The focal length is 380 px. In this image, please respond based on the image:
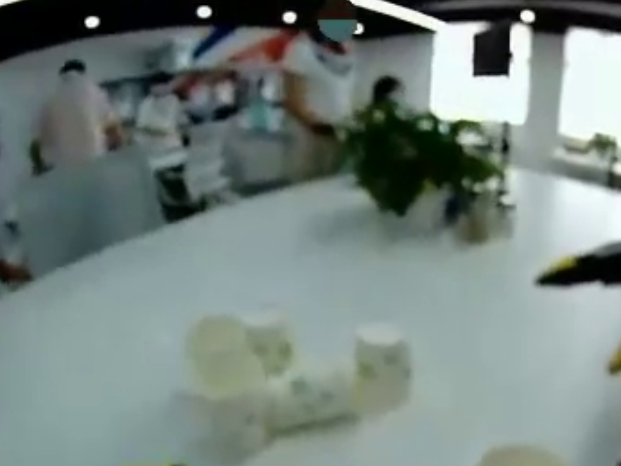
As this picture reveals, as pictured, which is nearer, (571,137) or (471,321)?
(471,321)

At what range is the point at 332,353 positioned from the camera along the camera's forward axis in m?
0.469

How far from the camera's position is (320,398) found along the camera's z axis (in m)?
0.334

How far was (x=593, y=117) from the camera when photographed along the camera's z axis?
3.873m

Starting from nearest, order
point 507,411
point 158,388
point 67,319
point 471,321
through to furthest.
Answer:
point 507,411
point 158,388
point 471,321
point 67,319

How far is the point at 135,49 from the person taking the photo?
4277 millimetres

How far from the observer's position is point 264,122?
450.2 cm

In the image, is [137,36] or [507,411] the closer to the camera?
[507,411]

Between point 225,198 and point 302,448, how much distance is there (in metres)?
2.437

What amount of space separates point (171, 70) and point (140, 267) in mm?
4738

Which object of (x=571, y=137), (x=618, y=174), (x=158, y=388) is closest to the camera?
(x=158, y=388)

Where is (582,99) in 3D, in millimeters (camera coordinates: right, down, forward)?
(3407, -1996, 3940)

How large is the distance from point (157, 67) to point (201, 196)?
3.033 metres

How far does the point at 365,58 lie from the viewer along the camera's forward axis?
6.155 m

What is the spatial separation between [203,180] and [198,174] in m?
0.059

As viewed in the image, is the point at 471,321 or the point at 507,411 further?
the point at 471,321

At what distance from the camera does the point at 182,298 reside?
0.659 metres

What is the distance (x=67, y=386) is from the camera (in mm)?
438

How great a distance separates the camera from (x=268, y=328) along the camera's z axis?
1.305 feet

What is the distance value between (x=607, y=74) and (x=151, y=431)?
18.381 ft

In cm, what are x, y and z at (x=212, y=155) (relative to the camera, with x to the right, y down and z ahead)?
(-69.8, -56.1, 260.9)

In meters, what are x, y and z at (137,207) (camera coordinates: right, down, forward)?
(-0.536, -0.099, 1.095)

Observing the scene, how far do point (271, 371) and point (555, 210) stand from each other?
43.41 inches
